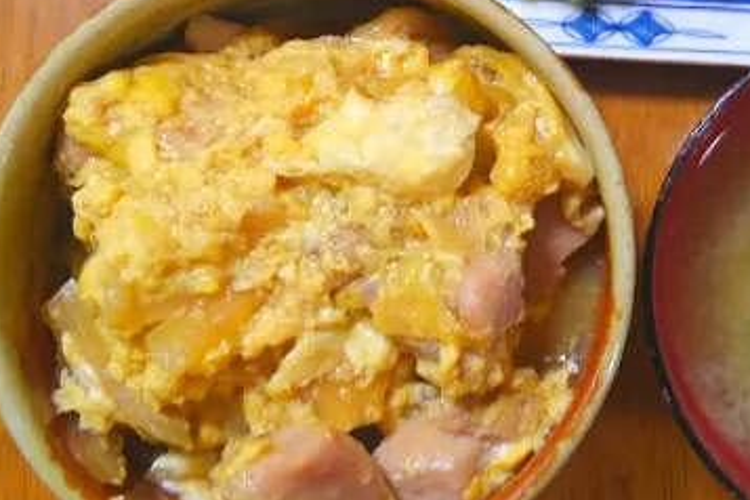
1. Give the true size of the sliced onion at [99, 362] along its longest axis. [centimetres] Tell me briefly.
It measures roughly 4.2 centimetres.
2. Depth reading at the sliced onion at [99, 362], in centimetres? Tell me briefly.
42.2 centimetres or so.
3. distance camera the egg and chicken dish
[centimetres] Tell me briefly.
The egg and chicken dish sits about 41.4 centimetres away.
